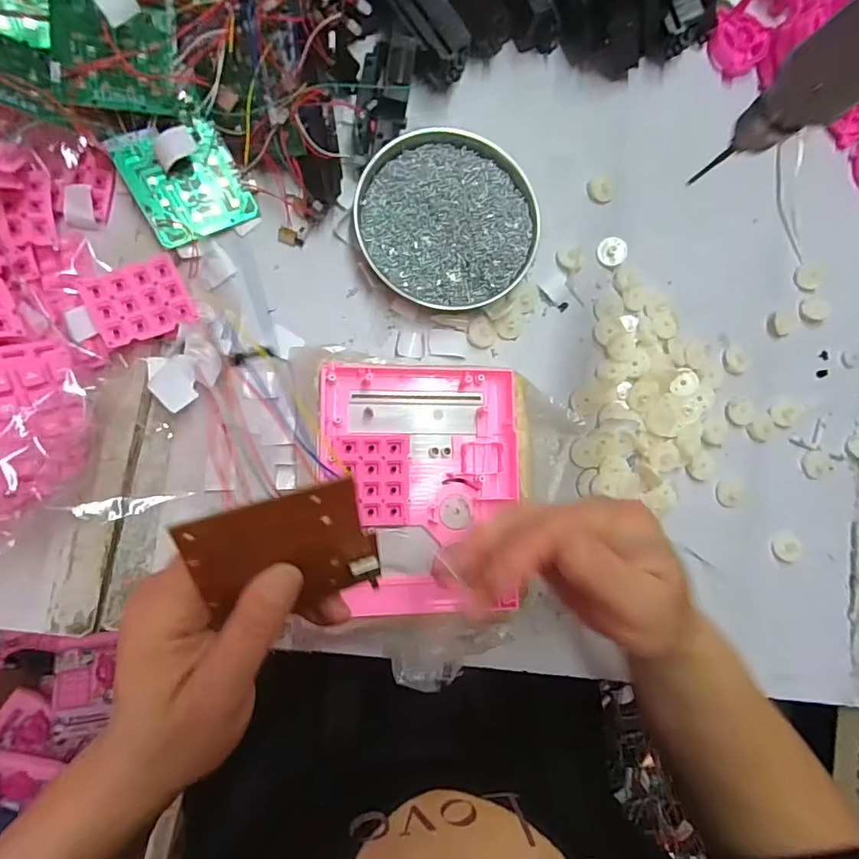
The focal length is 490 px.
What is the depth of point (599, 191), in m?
0.401
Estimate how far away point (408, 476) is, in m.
0.320
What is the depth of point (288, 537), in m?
0.201
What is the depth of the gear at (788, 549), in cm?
40.1
